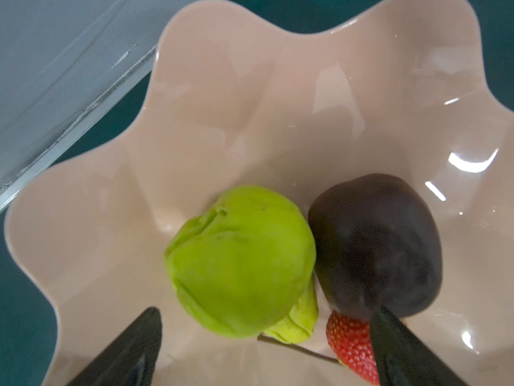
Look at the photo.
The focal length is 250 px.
(1) What distance is the peach-coloured scalloped plastic dish at 274,108 from the camera at?
A. 7.8 cm
B. 13.2 cm
C. 22.3 cm
Solution: B.
(2) how far is the wrinkled green toy lime at 239,254 in front of gripper along the direction its pointing
Solution: 1.0 cm
(3) I need to know whether the red strawberry at 348,332 is less than 2.5 cm from the hand's fingertips.
A. Yes
B. No
Solution: B.
(4) How far does the TCP still need to travel forward to reach the level of the dark brown round fruit at 372,224?
A. 4.0 cm
B. 7.3 cm
C. 2.2 cm
Solution: C.
(5) The wrinkled green toy lime at 239,254 is the target. How far do I shift sideways and vertically to align?
A. left: 0.8 cm and up: 2.6 cm
B. left: 0.8 cm and down: 2.6 cm
Solution: A.
